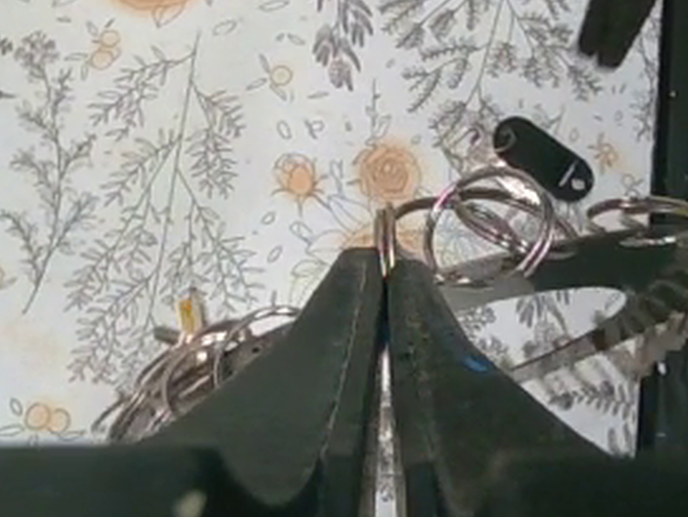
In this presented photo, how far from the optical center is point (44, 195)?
40.7 cm

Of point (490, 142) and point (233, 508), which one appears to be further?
point (490, 142)

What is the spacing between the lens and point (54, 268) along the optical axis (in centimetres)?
40.0

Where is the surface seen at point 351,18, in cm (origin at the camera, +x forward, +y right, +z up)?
(43.8, 0.4, 10.8)

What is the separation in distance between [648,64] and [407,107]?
4.56 inches

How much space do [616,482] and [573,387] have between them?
380 millimetres

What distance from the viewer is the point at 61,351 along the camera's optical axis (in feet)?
1.284

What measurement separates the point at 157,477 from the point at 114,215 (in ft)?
1.258

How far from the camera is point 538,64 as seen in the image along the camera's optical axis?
1.440 ft

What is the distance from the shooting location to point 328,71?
0.431m

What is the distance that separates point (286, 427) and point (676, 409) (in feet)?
1.155

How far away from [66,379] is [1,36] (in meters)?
0.151

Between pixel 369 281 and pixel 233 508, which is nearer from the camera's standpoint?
pixel 233 508

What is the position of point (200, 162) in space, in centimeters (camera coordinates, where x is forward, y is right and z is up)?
(41.6, -6.0, 4.0)

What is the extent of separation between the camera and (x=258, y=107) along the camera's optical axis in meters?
0.424

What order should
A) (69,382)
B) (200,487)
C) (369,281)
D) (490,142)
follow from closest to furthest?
(200,487) → (369,281) → (69,382) → (490,142)

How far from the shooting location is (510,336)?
0.406m

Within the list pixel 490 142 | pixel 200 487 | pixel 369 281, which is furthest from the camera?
pixel 490 142

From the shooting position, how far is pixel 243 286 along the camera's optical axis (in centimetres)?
40.3

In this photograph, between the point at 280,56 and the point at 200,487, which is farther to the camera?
the point at 280,56

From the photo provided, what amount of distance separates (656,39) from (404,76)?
0.399 feet

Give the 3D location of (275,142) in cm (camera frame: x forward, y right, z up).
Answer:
(42.0, -2.9, 5.0)

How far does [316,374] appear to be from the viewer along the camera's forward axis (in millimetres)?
97
